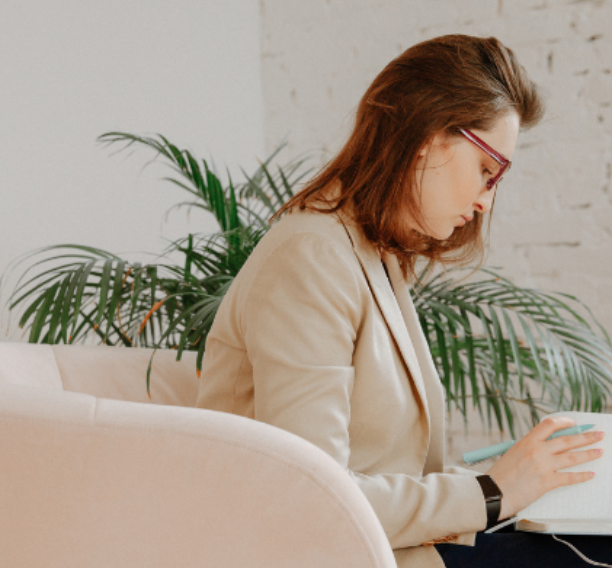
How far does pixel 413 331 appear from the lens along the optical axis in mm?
1237

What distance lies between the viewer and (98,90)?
2.46 meters

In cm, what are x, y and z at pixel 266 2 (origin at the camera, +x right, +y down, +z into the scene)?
(-12, -88, 313)

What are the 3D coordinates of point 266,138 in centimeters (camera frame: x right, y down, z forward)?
(-12, -46, 314)

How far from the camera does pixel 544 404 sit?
2.60 m

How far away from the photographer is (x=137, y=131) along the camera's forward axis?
2.59 meters

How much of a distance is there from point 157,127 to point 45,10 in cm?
45

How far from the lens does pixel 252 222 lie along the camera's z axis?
6.73 feet

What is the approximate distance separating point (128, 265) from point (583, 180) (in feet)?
4.06

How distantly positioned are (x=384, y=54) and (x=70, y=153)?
3.30ft

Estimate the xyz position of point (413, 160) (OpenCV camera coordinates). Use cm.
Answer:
(13, -15, 120)

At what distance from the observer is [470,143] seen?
1188 millimetres

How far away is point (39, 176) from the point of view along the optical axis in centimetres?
228

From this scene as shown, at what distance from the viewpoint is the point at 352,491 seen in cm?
76

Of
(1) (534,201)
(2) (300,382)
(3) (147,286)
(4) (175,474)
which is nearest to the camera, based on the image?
(4) (175,474)

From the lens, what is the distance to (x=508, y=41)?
2.66m

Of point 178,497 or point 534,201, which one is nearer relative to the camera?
point 178,497

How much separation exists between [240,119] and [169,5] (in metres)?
0.42

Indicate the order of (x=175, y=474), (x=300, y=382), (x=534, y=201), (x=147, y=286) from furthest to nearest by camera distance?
(x=534, y=201)
(x=147, y=286)
(x=300, y=382)
(x=175, y=474)

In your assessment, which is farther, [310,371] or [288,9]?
[288,9]

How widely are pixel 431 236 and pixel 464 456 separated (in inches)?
11.2

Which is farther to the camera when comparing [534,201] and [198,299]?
[534,201]

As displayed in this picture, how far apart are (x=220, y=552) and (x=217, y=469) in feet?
0.21
